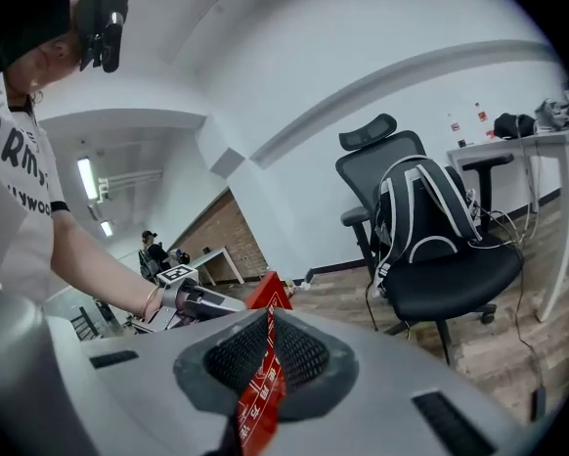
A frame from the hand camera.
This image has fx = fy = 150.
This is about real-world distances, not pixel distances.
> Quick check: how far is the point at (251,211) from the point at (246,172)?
0.43 metres.
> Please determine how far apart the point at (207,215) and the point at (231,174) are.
1.13 metres.
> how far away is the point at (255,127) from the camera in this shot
1.30 metres.
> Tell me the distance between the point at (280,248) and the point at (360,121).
1.40 metres.
